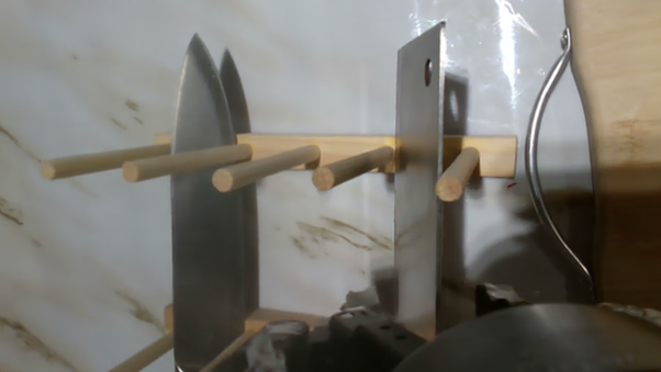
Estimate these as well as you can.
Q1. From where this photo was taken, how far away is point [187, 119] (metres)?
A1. The depth is 0.277 metres.

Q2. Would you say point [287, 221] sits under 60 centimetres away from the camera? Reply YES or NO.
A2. YES

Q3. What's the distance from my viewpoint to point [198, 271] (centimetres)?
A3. About 28.7 centimetres.

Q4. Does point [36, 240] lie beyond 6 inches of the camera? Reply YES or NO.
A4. YES

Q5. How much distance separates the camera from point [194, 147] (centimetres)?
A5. 28.0 centimetres from the camera.

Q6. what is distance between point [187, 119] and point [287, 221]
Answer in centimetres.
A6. Approximately 8.4 centimetres.

